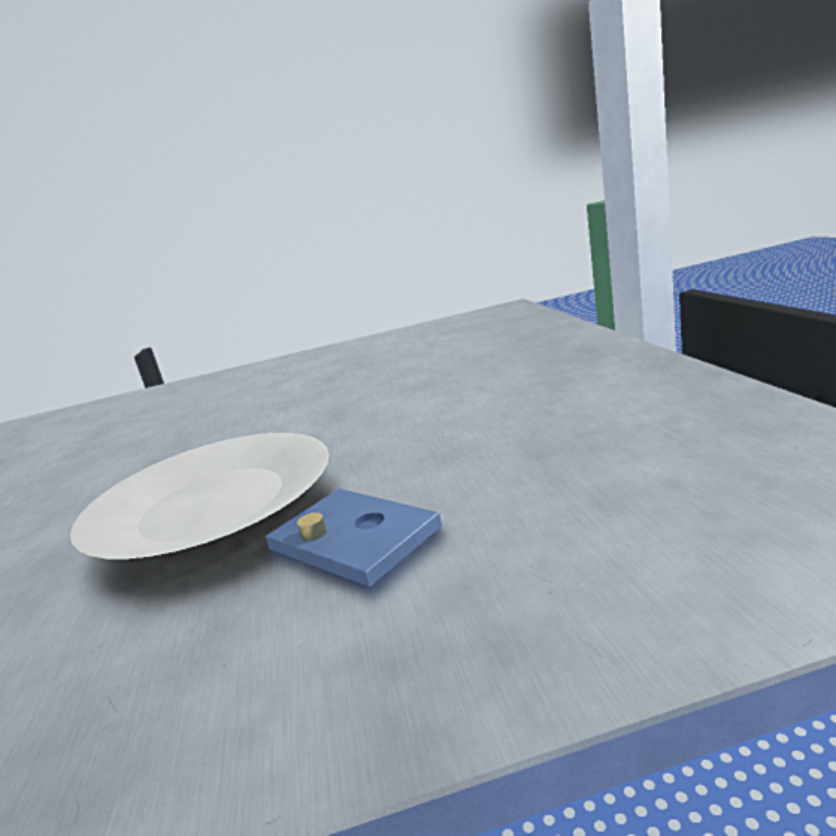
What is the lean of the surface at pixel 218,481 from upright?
89 deg

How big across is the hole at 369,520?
0.021m

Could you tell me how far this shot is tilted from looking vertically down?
70 deg

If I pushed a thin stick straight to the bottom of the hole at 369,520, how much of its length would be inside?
0.005m

